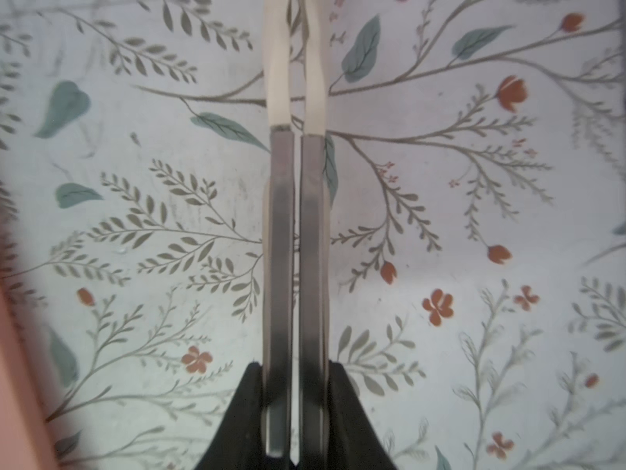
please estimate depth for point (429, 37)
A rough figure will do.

13 cm.

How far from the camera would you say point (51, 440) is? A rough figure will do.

13 cm.

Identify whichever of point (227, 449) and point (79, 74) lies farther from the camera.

Point (79, 74).

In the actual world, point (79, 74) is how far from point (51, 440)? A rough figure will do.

18 cm.

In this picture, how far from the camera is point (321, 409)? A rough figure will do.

7 cm.

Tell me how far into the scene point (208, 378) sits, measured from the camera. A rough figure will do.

13 cm.

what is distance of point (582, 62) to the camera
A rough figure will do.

14 cm.

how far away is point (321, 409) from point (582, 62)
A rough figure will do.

19 cm.

